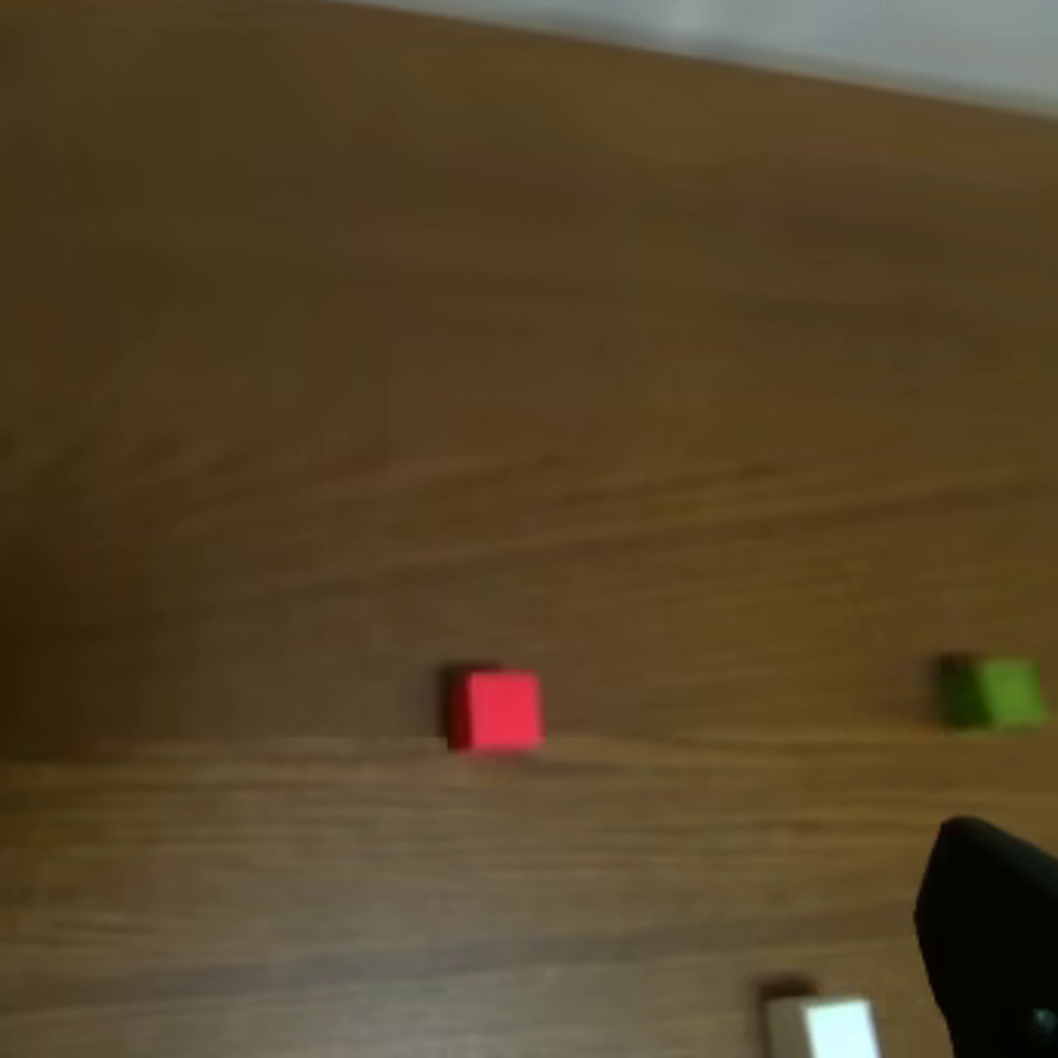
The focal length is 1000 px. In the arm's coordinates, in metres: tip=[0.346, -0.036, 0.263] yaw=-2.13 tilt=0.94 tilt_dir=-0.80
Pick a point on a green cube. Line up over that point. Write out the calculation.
Green cube: pixel (991, 701)
Spot straight below the gripper: (223, 930)
Error right in the picture ≈ 0.323 m
Error up in the picture ≈ 0.106 m
Picture right, in the arm's axes = (cos(yaw), sin(yaw)) = (cos(-2.13), sin(-2.13)) = (-0.531, -0.848)
Picture up, in the arm's axes = (-sin(yaw), cos(yaw)) = (0.848, -0.531)
Move = error right · picture right + error up · picture up = 0.323 · (-0.531, -0.848) + 0.106 · (0.848, -0.531) = (-0.082, -0.330) m
Target = tip + move = (0.346, -0.036) + (-0.082, -0.330) = (0.264, -0.366) m
Distance to move = √((-0.082)² + (-0.330)²) = 0.340 m
Lined up before moving (within 0.02 m)? 0.340 ≥ 0.02, so no
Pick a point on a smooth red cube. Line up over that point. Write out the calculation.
Smooth red cube: pixel (498, 701)
Spot straight below the gripper: (223, 930)
Error right in the picture ≈ 0.087 m
Error up in the picture ≈ 0.080 m
Picture right, in the arm's axes = (cos(yaw), sin(yaw)) = (cos(-2.13), sin(-2.13)) = (-0.531, -0.848)
Picture up, in the arm's axes = (-sin(yaw), cos(yaw)) = (0.848, -0.531)
Move = error right · picture right + error up · picture up = 0.087 · (-0.531, -0.848) + 0.080 · (0.848, -0.531) = (0.022, -0.116) m
Target = tip + move = (0.346, -0.036) + (0.022, -0.116) = (0.368, -0.152) m
Distance to move = √(0.022² + (-0.116)²) = 0.118 m
Lined up before moving (within 0.02 m)? 0.118 ≥ 0.02, so no
